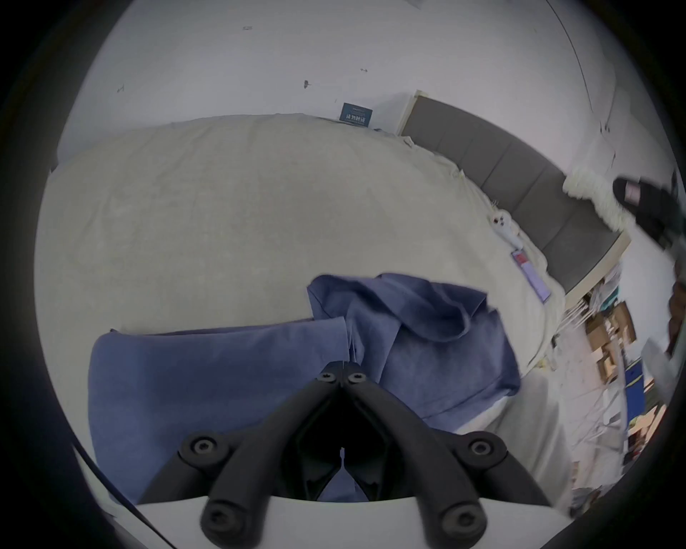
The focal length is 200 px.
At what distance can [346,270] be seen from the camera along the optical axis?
0.755ft

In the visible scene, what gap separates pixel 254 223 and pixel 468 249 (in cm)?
38.1

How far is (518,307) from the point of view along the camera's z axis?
306 mm

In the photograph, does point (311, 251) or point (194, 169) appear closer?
point (311, 251)

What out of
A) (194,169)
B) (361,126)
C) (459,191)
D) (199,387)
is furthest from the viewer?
(361,126)

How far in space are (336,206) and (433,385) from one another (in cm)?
27.1

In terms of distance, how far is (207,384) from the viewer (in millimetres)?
120

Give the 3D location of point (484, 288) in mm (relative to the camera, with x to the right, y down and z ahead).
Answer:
(247, 23, 300)

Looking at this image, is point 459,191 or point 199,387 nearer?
point 199,387

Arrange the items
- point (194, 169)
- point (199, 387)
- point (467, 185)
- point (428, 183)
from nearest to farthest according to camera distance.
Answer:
point (199, 387) → point (194, 169) → point (428, 183) → point (467, 185)

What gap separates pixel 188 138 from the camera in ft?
1.160

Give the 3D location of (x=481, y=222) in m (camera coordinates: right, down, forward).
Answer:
(0.382, -0.146, 0.464)

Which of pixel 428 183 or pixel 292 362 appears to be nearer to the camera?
pixel 292 362

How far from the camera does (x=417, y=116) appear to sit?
2.697 ft

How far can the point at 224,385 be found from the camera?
0.125 m

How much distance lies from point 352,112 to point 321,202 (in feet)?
3.222

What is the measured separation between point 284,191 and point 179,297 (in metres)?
0.214

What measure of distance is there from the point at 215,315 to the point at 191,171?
288mm

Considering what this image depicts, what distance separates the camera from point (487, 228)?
45.6 cm

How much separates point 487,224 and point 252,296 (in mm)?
601

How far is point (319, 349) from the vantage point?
0.159 metres

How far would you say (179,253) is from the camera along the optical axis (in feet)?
0.567

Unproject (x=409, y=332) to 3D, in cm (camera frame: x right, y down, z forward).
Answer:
(6.5, 5.7, 18.9)
